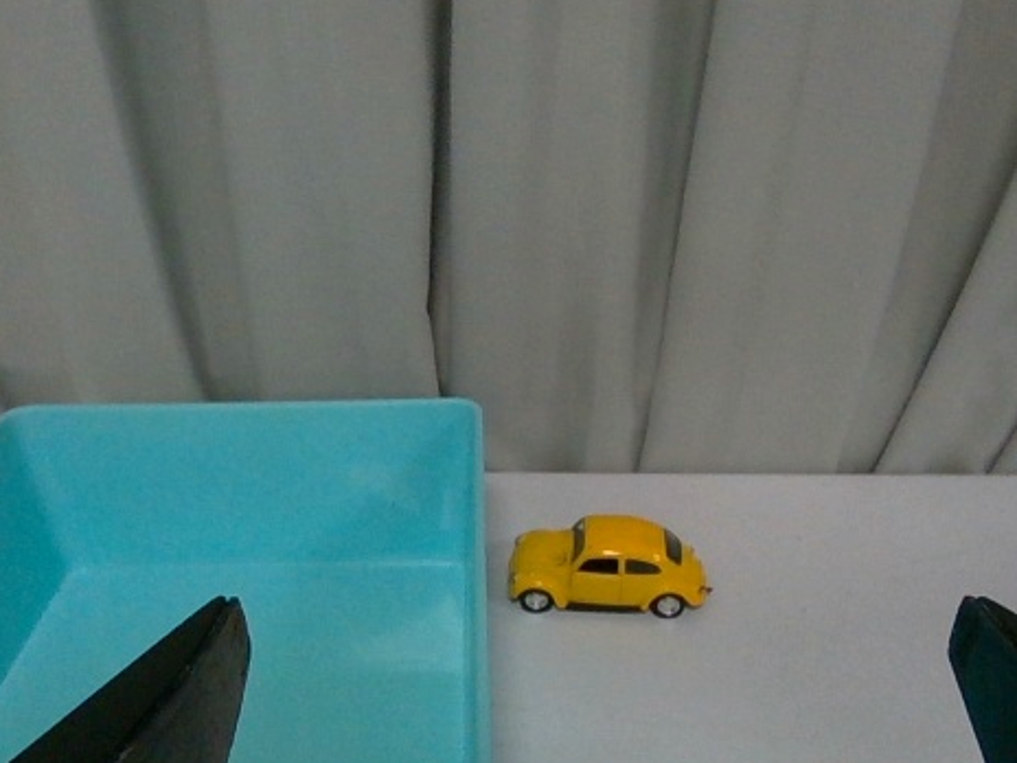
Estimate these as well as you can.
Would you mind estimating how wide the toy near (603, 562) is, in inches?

1.9 in.

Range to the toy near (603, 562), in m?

0.446 m.

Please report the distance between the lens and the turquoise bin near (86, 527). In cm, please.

47.2 cm.

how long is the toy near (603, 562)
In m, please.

0.099 m.

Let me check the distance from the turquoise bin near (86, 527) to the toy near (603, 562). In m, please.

0.279 m.

